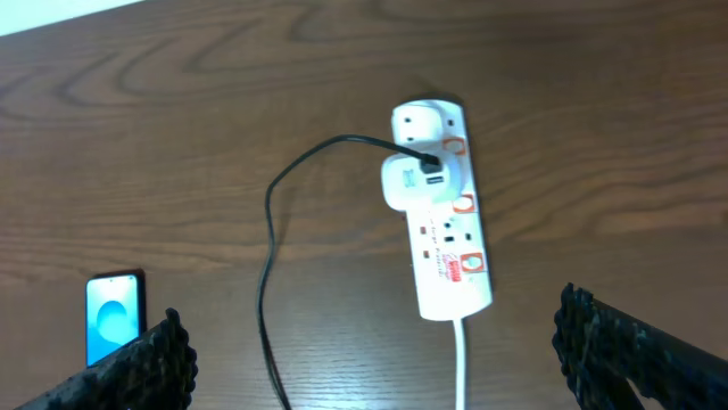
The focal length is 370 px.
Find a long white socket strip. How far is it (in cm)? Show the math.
Position in the image: (428, 120)
Endpoints: (406, 215), (478, 203)
Apparent size = √((478 − 406)² + (215 − 203)²) = 73 px
Actual size ≈ 6.7 cm
Distance from the camera = focal length × actual size / apparent size = 370 × 6.7 / 73 = 34.0 cm
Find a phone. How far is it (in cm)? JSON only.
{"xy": [115, 289], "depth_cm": 42.3}
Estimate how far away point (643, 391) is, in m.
0.07
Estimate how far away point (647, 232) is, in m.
0.33
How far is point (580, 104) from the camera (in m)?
0.35
